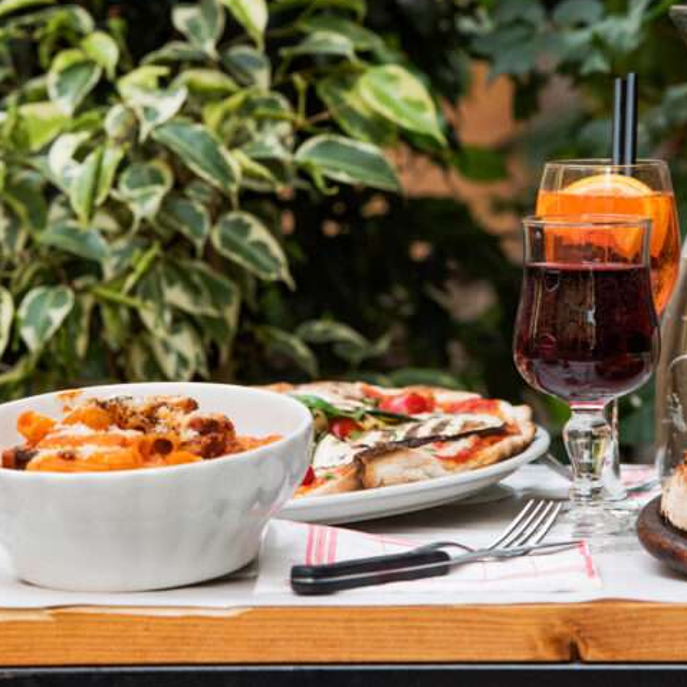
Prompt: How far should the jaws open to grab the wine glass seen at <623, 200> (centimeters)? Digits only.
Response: 9

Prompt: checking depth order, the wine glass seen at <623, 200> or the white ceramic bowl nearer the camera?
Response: white ceramic bowl

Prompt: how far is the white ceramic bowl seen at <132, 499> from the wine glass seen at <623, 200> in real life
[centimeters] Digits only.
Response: 40

